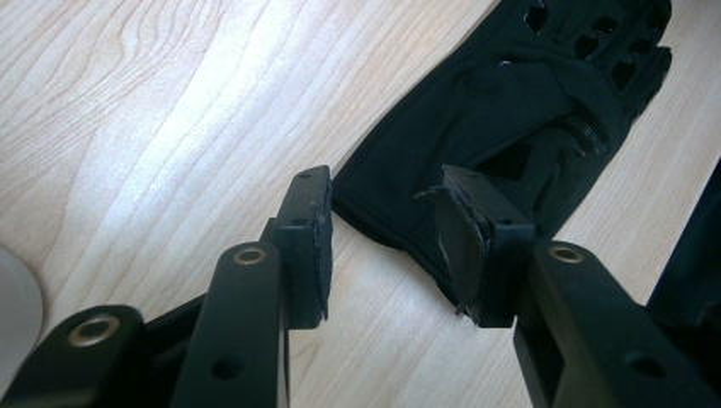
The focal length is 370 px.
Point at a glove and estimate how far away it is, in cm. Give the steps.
Position in the image: (536, 96)
Endpoints: (449, 57), (590, 188)
Apparent size = sqrt((590 - 449)^2 + (188 - 57)^2) = 192 px
Real size ≈ 9.5 cm
Depth = focal length * real size / apparent size = 370 * 9.5 / 192 = 18.3 cm
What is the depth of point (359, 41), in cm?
19.0
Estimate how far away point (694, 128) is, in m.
0.213
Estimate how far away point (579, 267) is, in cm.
7.1
